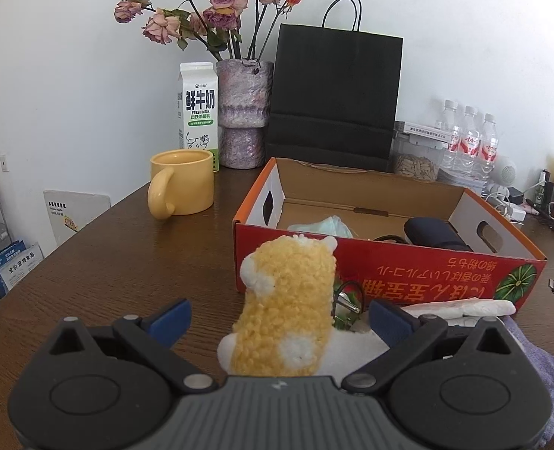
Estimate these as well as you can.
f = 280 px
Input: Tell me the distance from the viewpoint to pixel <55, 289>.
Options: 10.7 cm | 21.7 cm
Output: 21.7 cm
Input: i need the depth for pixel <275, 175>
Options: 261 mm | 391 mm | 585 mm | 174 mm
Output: 391 mm
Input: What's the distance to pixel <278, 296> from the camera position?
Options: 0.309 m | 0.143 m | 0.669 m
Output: 0.143 m
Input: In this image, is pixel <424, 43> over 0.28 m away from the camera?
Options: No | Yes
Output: Yes
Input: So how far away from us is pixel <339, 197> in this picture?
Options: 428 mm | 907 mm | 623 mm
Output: 428 mm
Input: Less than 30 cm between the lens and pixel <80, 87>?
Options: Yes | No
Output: No
